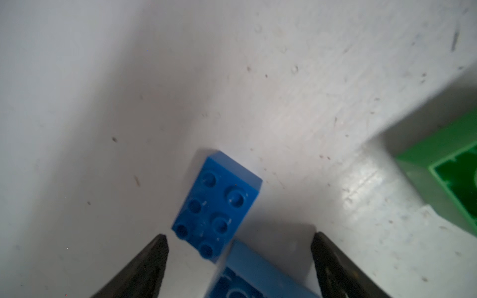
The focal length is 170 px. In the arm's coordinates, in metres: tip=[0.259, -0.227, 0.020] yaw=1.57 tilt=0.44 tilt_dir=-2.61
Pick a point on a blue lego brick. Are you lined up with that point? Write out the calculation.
Blue lego brick: at (249, 278)
Spot straight below the gripper: (241, 228)
Offset right in the picture ≈ 0.008 m
Offset up in the picture ≈ -0.012 m
Picture right, in the arm's axes = (cos(yaw), sin(yaw)) = (cos(1.57), sin(1.57)) = (0.001, 1.000)
Picture up, in the arm's axes = (-sin(yaw), cos(yaw)) = (-1.000, 0.001)
Move = offset right * picture right + offset up * picture up = 0.008 * (0.001, 1.000) + (-0.012) * (-1.000, 0.001) = (0.012, 0.008) m
Target = tip + move = (0.259, -0.227) + (0.012, 0.008) = (0.271, -0.219) m
Distance to move = sqrt(0.012^2 + 0.008^2) = 0.014 m
Lined up (within 0.02 m)? 0.014 < 0.02, so yes
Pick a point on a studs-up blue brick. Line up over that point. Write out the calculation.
Studs-up blue brick: at (222, 195)
Spot straight below the gripper: (241, 228)
Offset right in the picture ≈ -0.006 m
Offset up in the picture ≈ 0.028 m
Picture right, in the arm's axes = (cos(yaw), sin(yaw)) = (cos(1.57), sin(1.57)) = (0.001, 1.000)
Picture up, in the arm's axes = (-sin(yaw), cos(yaw)) = (-1.000, 0.001)
Move = offset right * picture right + offset up * picture up = -0.006 * (0.001, 1.000) + 0.028 * (-1.000, 0.001) = (-0.028, -0.006) m
Target = tip + move = (0.259, -0.227) + (-0.028, -0.006) = (0.231, -0.233) m
Distance to move = sqrt((-0.028)^2 + (-0.006)^2) = 0.029 m
Lined up already (within 0.02 m)? 0.029 >= 0.02, so no
